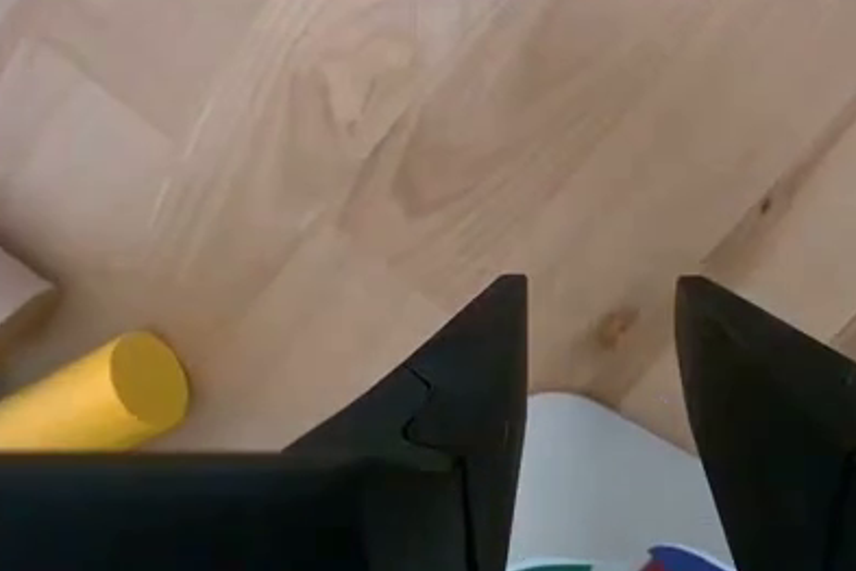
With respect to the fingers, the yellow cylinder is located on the left.
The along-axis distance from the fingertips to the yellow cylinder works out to 6.0 cm.
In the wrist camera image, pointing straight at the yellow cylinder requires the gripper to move down.
